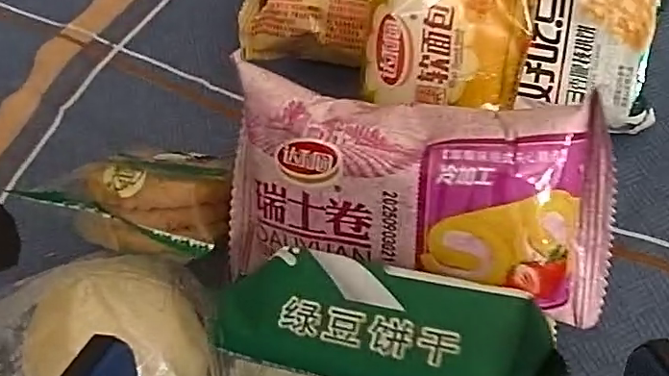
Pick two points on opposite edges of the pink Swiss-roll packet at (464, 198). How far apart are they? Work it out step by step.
True span ≈ 10.0 cm
Opposite edges: (234, 173), (611, 215)
Apparent span = sqrt((611 - 234)^2 + (215 - 173)^2) = 379 px
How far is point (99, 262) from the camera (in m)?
0.157
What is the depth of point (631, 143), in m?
0.204
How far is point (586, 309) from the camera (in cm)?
15.1
